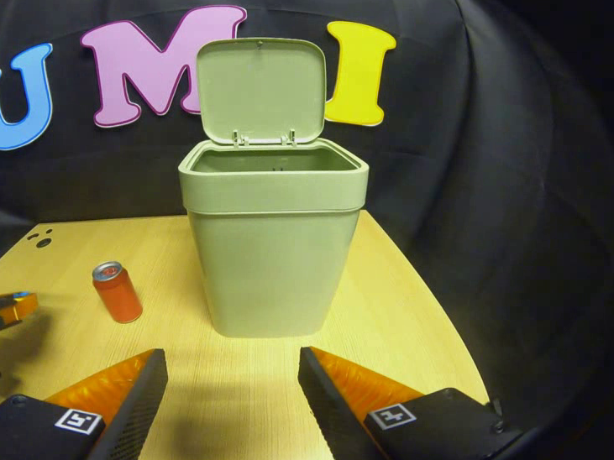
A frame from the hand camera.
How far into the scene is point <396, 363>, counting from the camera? 0.37 m
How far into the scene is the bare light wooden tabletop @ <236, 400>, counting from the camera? 0.29 m
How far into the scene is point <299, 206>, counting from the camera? 0.26 m
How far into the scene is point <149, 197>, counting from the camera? 0.62 m
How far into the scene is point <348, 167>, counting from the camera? 0.31 m
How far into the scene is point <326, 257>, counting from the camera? 0.31 m
